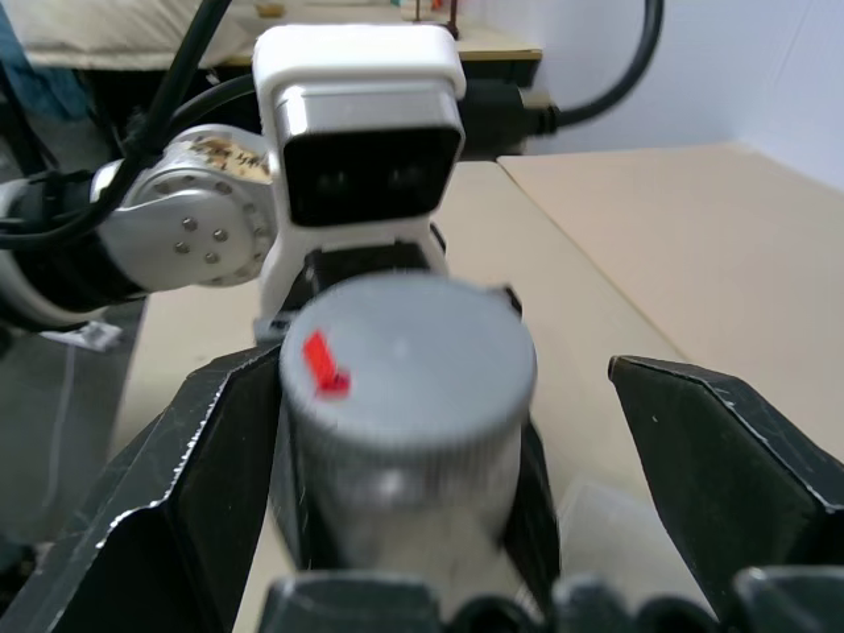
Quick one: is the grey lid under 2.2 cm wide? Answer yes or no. No.
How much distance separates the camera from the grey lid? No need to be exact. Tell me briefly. 9 cm from the camera.
